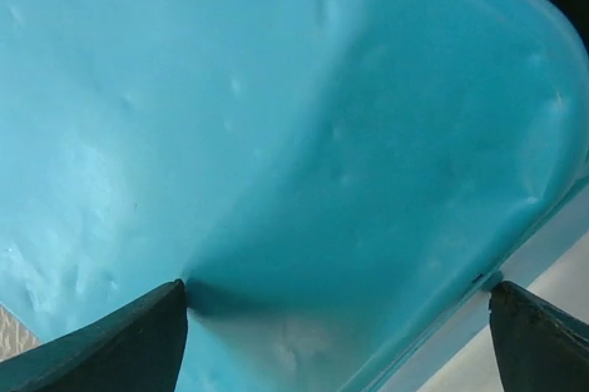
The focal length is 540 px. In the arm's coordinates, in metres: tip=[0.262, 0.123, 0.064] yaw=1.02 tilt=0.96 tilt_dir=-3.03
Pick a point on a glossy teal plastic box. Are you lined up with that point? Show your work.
Glossy teal plastic box: at (257, 113)
Where the gripper would land if lowered vertically: (336, 291)
Error right in the picture ≈ 0.008 m (measured in the arm's xy plane; from this camera angle, the point appears left of the landing spot)
Error up in the picture ≈ 0.047 m
Picture right, in the arm's axes = (cos(yaw), sin(yaw)) = (cos(1.02), sin(1.02)) = (0.523, 0.852)
Picture up, in the arm's axes = (-sin(yaw), cos(yaw)) = (-0.852, 0.523)
Move = error right × picture right + error up × picture up = 0.008 × (0.523, 0.852) + 0.047 × (-0.852, 0.523) = (-0.036, 0.031) m
Target = tip + move = (0.262, 0.123) + (-0.036, 0.031) = (0.226, 0.154) m
Length of the move = √((-0.036)² + 0.031²) = 0.048 m
Lined up (within 0.02 m)? 0.048 ≥ 0.02, so no
